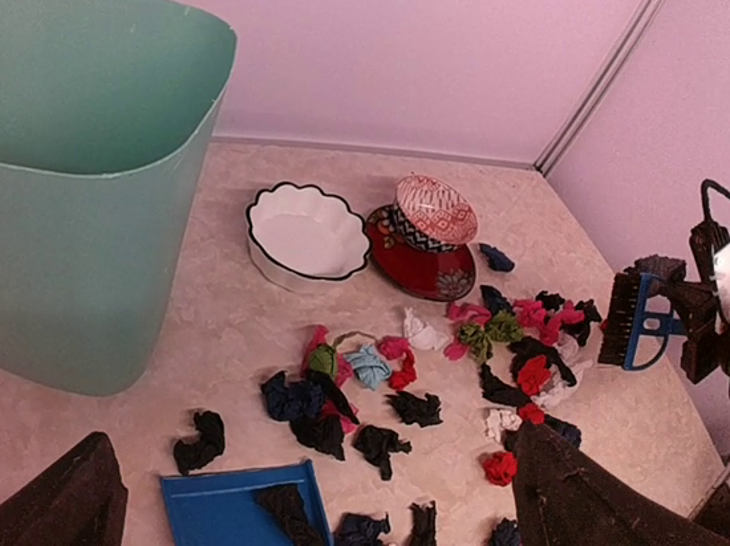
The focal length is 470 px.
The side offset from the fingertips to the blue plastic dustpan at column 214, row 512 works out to 76 millimetres left.
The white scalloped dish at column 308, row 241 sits 449 millimetres from the gripper's fingertips.
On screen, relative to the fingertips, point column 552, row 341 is higher.
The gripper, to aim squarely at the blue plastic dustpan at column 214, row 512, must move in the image down.
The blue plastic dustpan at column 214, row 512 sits 313 millimetres from the camera.
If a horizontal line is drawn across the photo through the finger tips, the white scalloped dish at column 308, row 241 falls above it.
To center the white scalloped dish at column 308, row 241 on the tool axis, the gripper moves 3 millimetres left and 165 millimetres down.
